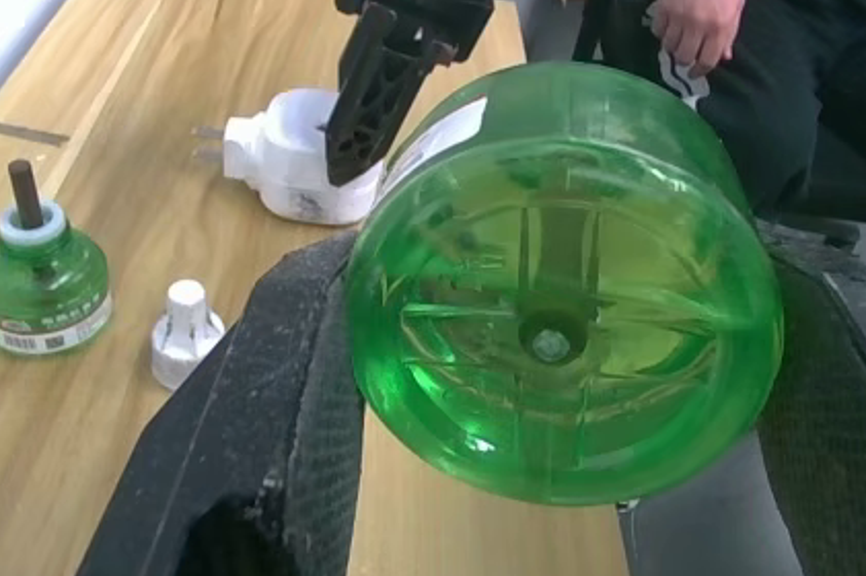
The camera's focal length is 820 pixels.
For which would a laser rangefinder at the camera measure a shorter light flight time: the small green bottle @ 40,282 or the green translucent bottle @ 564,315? the green translucent bottle
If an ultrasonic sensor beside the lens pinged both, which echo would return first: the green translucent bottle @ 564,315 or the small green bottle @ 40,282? the green translucent bottle
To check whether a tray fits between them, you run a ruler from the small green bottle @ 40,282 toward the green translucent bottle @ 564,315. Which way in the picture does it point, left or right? right
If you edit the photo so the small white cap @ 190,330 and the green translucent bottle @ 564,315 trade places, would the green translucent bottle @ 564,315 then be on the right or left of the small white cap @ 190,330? left
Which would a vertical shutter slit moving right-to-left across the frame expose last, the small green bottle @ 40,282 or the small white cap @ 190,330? the small green bottle
